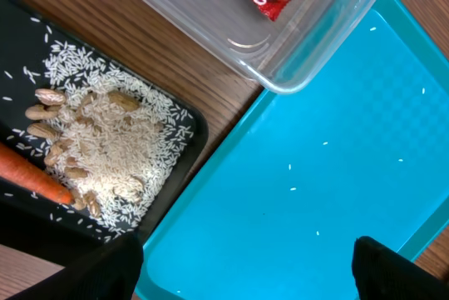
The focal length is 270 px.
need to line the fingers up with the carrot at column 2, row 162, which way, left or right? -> That's left.
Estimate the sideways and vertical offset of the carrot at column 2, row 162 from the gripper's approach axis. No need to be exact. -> Move 21 centimetres to the left and 4 centimetres down.
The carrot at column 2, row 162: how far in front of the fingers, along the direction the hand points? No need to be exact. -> 13 centimetres more.
